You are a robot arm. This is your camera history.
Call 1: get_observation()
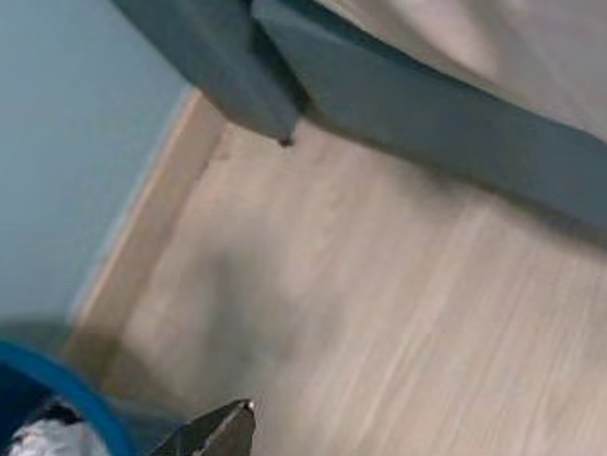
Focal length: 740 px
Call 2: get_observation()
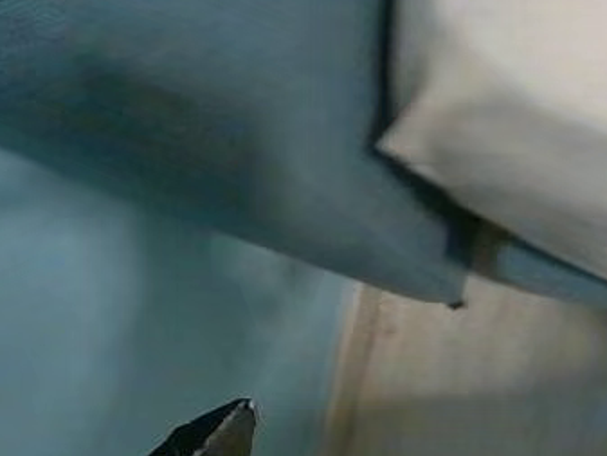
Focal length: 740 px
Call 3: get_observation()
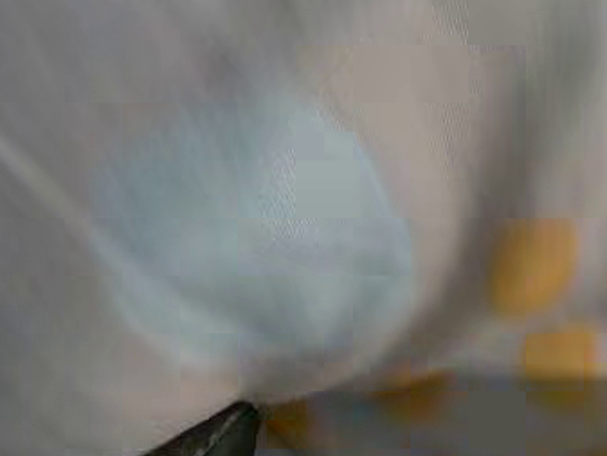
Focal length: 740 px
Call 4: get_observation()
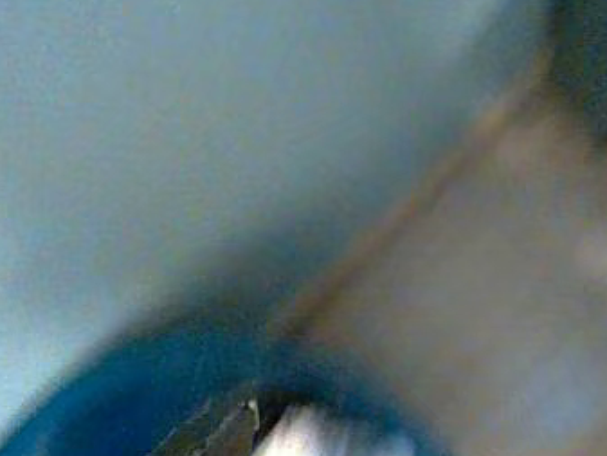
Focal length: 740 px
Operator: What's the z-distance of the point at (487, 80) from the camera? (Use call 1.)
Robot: 382 millimeters
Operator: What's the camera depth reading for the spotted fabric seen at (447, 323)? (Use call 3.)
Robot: 99 millimeters
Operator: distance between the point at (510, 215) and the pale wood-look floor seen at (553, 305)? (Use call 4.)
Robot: 84 millimeters
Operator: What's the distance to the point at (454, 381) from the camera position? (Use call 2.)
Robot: 669 millimeters
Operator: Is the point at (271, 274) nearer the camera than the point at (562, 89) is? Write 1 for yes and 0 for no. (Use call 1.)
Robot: 0
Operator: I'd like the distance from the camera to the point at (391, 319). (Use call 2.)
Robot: 698 millimeters
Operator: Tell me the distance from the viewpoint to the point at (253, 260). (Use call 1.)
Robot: 775 millimeters
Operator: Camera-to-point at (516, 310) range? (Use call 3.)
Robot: 100 millimeters
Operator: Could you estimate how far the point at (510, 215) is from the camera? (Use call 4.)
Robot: 609 millimeters
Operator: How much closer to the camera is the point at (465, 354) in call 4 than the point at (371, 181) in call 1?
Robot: 152 millimeters
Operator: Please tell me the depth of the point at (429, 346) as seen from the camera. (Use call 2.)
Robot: 685 millimeters
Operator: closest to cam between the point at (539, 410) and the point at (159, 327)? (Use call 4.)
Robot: the point at (159, 327)
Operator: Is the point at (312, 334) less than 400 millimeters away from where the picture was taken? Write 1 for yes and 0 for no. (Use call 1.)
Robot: 0
